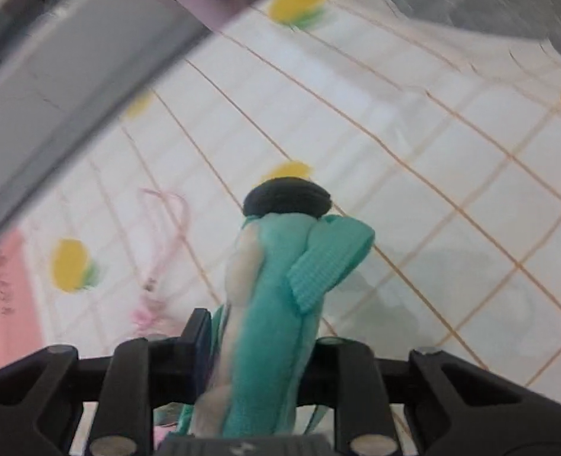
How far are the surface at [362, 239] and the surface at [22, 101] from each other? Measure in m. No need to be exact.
~1.64 metres
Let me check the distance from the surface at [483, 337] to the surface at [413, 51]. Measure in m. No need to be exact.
~0.21 metres
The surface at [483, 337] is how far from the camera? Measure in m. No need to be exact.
~0.19 metres
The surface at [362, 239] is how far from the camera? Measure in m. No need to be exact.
~0.12 metres
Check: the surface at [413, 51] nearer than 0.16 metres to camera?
no
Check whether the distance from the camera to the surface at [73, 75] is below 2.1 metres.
yes
